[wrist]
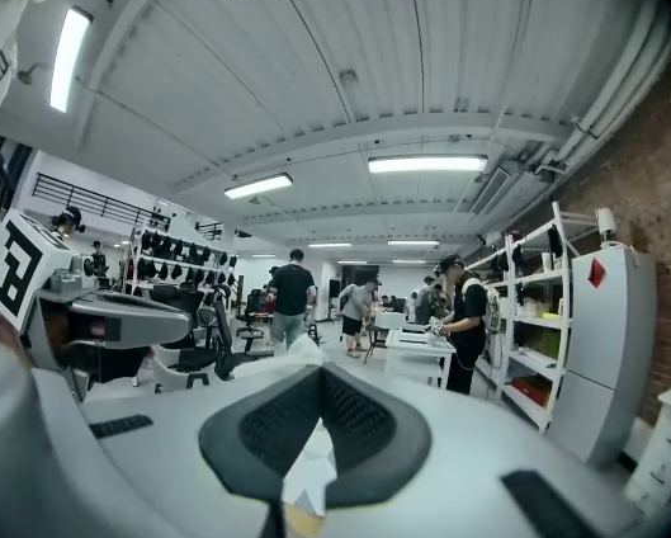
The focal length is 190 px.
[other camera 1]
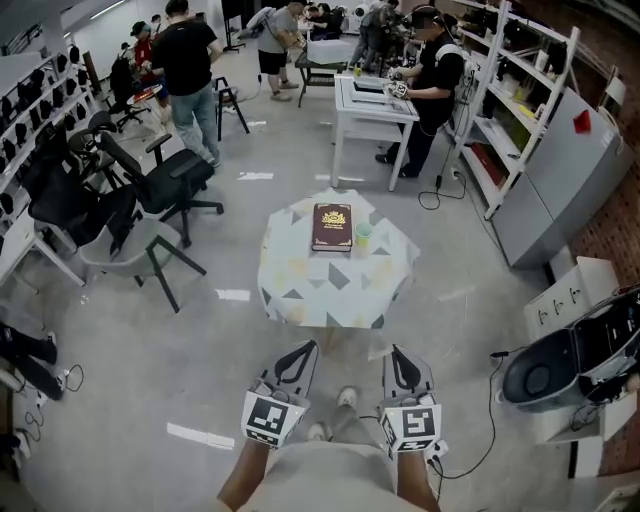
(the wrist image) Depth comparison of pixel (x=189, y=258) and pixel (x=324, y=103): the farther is pixel (x=189, y=258).
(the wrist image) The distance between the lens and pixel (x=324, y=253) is 535 cm.
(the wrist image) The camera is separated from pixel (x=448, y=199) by 302 cm.
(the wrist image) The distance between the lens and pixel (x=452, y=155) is 153 cm.
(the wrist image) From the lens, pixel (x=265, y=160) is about 205 cm away.
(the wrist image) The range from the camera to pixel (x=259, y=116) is 157 cm.
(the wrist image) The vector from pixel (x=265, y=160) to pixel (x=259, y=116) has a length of 55 cm.
